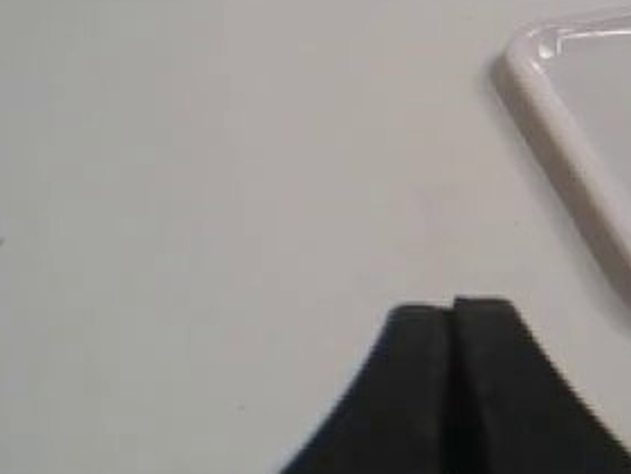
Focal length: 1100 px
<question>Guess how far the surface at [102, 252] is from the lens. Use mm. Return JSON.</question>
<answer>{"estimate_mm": 423}</answer>
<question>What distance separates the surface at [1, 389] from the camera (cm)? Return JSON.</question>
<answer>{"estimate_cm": 39.1}</answer>
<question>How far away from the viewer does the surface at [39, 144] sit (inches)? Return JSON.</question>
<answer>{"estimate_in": 18.8}</answer>
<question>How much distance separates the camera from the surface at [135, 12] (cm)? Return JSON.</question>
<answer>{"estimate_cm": 53.7}</answer>
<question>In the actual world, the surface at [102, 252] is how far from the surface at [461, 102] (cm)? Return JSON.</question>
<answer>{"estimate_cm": 15.3}</answer>
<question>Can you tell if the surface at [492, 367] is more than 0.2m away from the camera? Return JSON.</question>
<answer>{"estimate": false}</answer>
